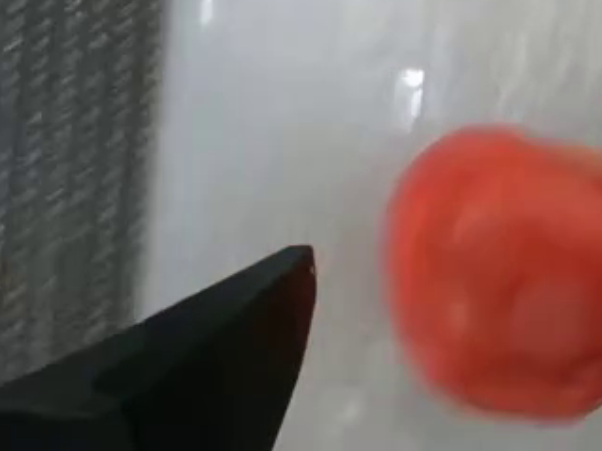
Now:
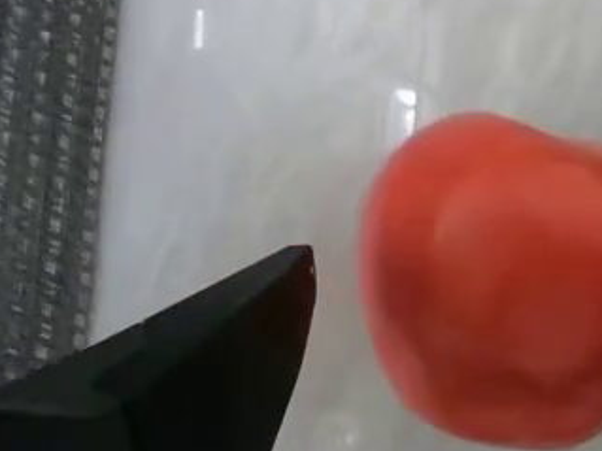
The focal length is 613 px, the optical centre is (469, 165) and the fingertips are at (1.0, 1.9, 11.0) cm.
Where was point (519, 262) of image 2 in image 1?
[526, 263]
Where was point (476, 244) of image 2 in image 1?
[484, 248]
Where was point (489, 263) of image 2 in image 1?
[496, 263]
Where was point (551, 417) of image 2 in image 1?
[555, 395]
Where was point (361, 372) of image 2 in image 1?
[379, 354]
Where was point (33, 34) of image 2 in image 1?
[91, 37]
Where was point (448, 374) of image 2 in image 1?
[460, 357]
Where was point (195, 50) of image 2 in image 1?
[232, 52]
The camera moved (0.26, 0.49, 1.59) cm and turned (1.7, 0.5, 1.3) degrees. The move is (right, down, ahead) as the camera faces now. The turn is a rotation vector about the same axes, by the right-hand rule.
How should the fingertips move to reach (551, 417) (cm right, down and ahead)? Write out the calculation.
Same point in image 1: (555, 395)
Lens distortion: small
With the camera's turn undone = (555, 395) rotated by (-1.7, -0.5, -1.3) degrees = (556, 414)
Parallax in x = 556 - 551 = 5 px, too small to triangulate
Depth ≈ 11.3 cm
Right of the camera = (x - centre x) × depth / focal length = (551 - 469) × 11.3 / 613 = 1.5 cm
Down from the camera = (y - centre y) × depth / focal length = (417 - 165) × 11.3 / 613 = 4.6 cm
From the fingertips = (right, down, depth) - fingertips = (1.5, 4.6, 11.3) - (1.0, 1.9, 11.0) = (0.5, 2.7, 0.3) cm
Would the fingertips close on that exact spot? no
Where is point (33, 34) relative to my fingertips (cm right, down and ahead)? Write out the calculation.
Same point in image 1: (91, 37)
Lens distortion: small
With the camera's turn undone = (91, 37) rotated by (-1.7, -0.5, -1.3) degrees = (83, 64)
Parallax in x = 83 - 33 = 50 px
Pixels from centre = 83 - 469 = -386 px
Depth = (focal length × move right - pixels from centre × move ahead) / parallax = (613 × 0.26 - (-386) × 1.59) / 50 = (159.38 - (-613.74)) / 50 = 773.12 / 50 = 15.5 cm
Right of the camera ≈ -11.2 cm
Down from the camera ≈ -3.4 cm
From the fingertips = (right, down, depth) - fingertips = (-11.2, -3.4, 15.5) - (1.0, 1.9, 11.0) = (-12.2, -5.3, 4.5) cm
Would the fingertips close on that exact spot? no
